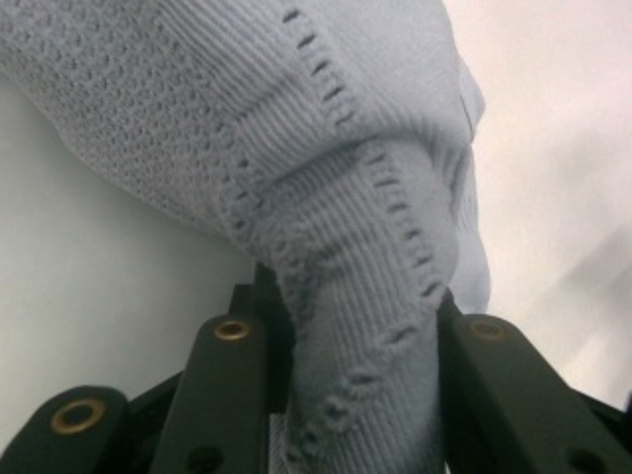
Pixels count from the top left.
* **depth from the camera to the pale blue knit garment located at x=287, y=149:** 0.072 m
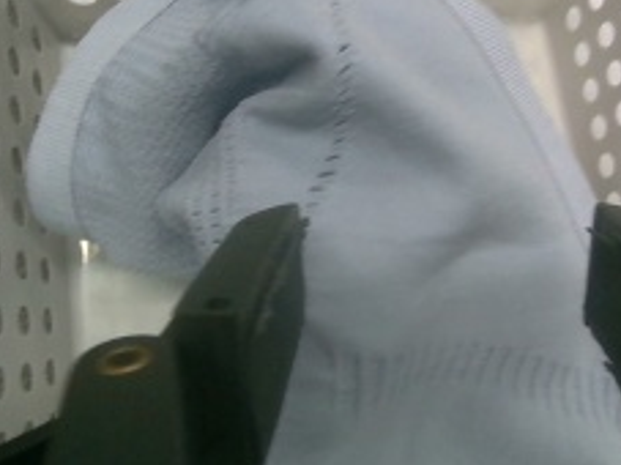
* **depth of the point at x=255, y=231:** 0.091 m
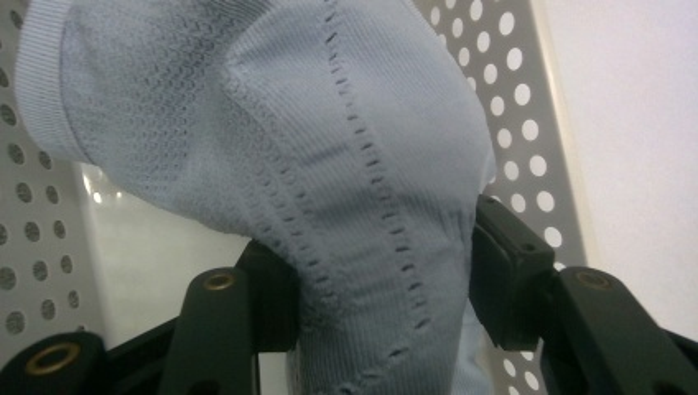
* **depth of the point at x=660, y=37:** 0.256 m
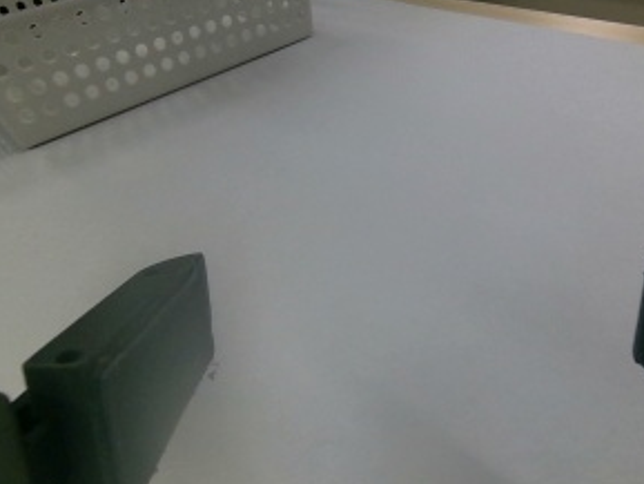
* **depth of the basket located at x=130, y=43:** 0.370 m
